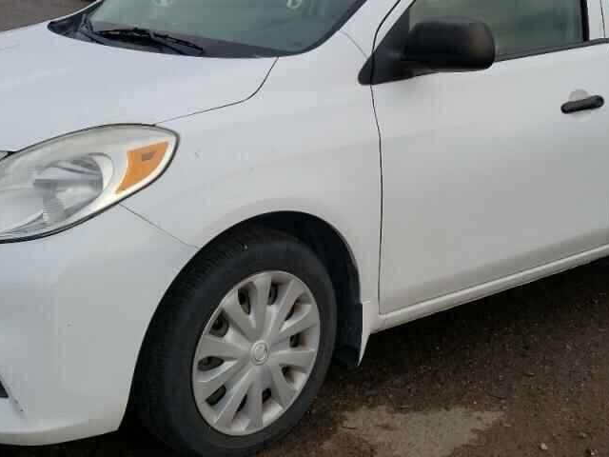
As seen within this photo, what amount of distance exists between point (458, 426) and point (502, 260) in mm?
601

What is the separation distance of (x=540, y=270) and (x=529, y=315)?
1.97 feet

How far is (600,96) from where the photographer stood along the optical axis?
389 centimetres

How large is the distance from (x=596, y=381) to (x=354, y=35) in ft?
5.17

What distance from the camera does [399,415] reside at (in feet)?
11.5

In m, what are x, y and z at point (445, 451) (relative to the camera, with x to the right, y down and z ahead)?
(0.43, 0.69, 3.29)

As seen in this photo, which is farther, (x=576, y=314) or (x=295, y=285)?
(x=576, y=314)

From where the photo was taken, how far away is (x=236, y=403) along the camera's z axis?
3024 mm

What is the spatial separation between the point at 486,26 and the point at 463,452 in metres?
1.36

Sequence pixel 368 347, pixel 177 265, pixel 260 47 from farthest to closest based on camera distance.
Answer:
pixel 368 347 > pixel 260 47 > pixel 177 265

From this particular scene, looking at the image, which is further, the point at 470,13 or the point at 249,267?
the point at 470,13

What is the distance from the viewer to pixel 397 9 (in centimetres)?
332

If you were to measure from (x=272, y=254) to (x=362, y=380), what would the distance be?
98cm

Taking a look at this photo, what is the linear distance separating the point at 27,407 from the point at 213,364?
0.54m

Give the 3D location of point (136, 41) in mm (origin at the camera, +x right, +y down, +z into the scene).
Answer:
(-564, -627, 3531)

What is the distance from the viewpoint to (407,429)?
11.2ft

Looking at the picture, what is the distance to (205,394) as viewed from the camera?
293 cm

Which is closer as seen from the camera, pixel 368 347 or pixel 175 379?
pixel 175 379

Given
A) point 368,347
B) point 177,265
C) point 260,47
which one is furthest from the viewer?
point 368,347

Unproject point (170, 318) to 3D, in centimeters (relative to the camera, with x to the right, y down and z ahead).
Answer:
(-35, 24, 279)

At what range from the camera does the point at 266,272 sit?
9.73ft

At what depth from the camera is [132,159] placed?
8.95 feet

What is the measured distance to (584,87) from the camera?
12.6 feet
